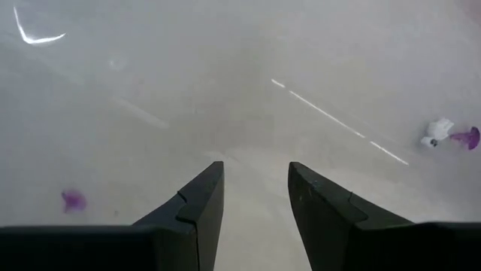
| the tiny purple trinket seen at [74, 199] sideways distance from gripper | 7 inches left. |
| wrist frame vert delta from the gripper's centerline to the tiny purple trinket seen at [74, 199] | 3 inches down. |
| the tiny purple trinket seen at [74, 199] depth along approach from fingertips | 4 inches. |
